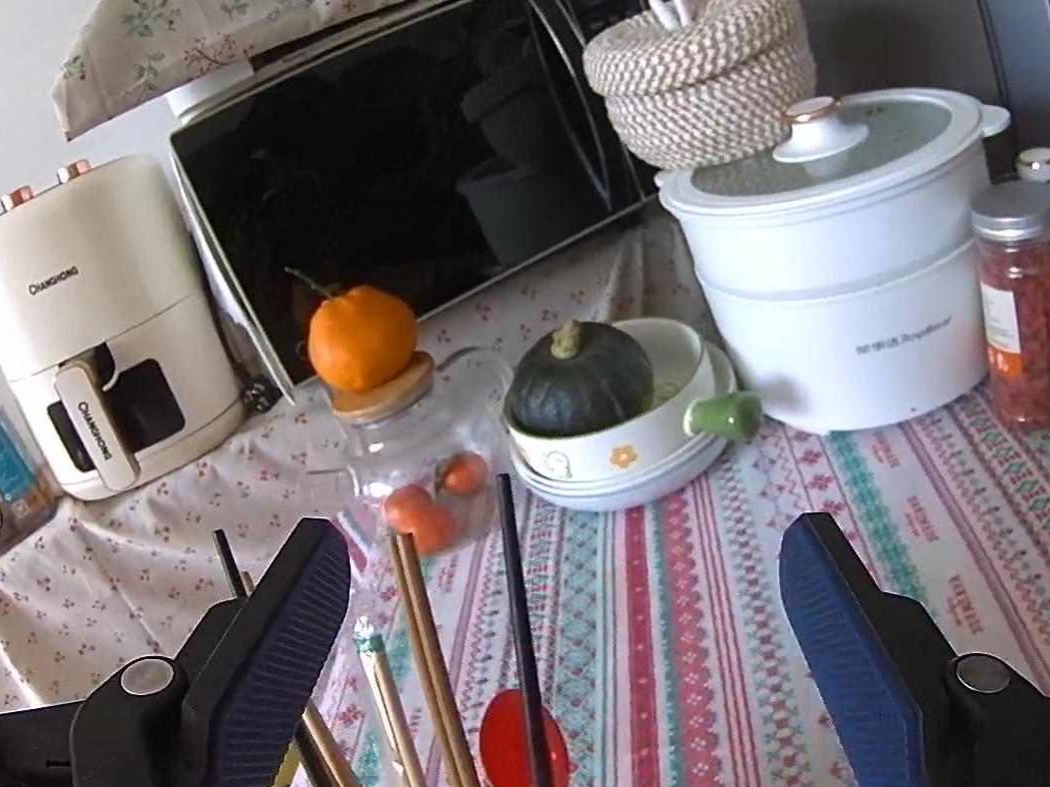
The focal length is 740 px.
* **the green squash est. width (cm):** 10.1
* **the green squash vs the white electric pot at x=833, y=247 nearer:** white electric pot
